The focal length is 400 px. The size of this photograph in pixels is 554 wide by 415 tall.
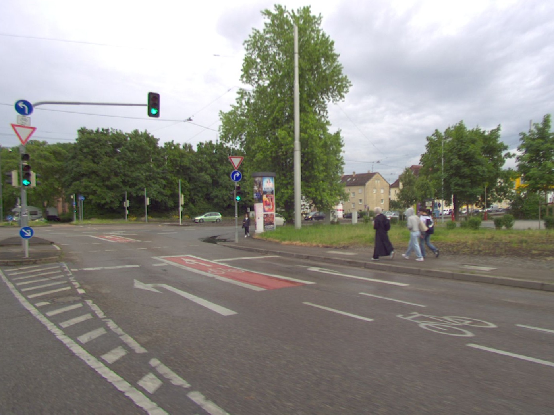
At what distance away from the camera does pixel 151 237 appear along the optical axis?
2795 cm

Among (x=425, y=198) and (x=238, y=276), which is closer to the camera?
(x=238, y=276)

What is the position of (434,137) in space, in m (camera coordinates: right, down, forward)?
(19.17, -8.31, 47.38)

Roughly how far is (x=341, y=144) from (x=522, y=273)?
82.2 feet

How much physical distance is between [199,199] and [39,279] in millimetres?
57773

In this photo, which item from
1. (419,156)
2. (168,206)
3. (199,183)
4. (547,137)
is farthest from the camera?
(199,183)

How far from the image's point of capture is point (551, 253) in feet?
36.5

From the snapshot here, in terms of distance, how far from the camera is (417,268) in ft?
33.8

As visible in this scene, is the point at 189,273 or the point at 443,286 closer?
the point at 443,286

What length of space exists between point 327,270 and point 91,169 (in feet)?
170

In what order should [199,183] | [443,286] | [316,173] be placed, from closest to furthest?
[443,286] < [316,173] < [199,183]

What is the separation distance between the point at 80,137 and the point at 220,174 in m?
21.5

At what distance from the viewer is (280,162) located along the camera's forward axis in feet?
103

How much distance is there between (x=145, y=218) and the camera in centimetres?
5161

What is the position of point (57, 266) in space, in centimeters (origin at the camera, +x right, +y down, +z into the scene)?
(-698, 184, 1308)

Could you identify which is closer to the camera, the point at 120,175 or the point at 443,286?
the point at 443,286

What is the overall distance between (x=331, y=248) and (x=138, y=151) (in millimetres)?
49809

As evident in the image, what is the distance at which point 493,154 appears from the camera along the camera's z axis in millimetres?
44124

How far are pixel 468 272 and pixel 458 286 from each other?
0.85 metres

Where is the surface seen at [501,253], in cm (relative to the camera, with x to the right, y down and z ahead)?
(686, 136, 1165)

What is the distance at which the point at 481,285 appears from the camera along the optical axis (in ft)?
27.1

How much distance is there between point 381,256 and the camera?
38.8 ft

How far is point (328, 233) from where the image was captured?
895 inches
